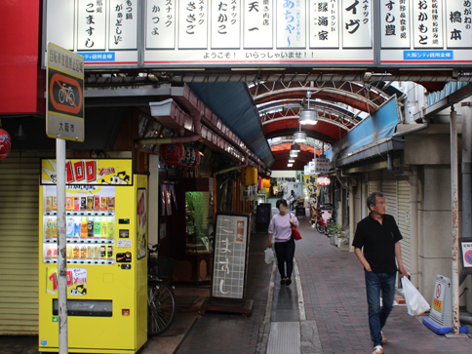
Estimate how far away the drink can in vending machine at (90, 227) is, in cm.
584.4
